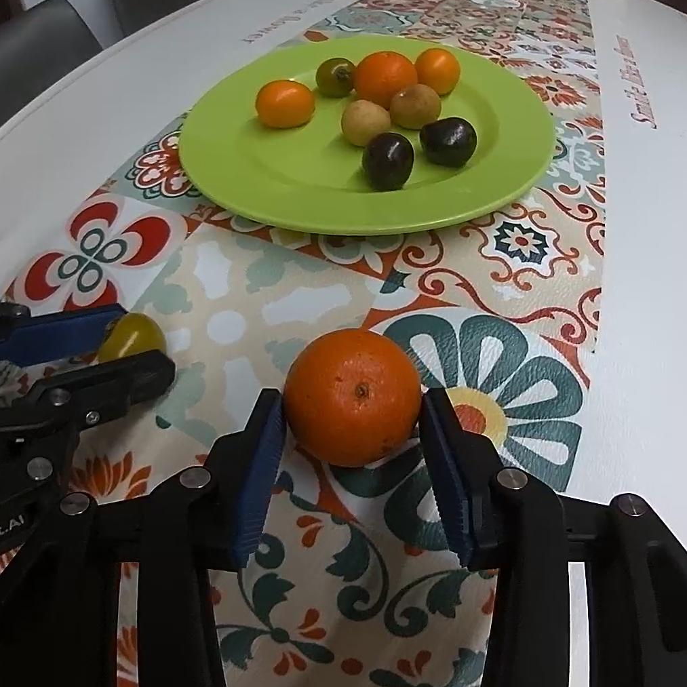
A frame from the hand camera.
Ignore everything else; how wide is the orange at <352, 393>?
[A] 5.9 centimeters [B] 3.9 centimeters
B

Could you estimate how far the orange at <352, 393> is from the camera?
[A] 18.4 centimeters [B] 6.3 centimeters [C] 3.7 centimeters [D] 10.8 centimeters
D

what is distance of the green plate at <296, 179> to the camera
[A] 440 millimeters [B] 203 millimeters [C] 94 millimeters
B

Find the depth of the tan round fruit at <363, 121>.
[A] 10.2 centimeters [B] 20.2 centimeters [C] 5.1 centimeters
B

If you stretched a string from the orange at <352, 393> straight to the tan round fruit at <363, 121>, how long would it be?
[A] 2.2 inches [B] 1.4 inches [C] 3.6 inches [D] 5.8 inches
D

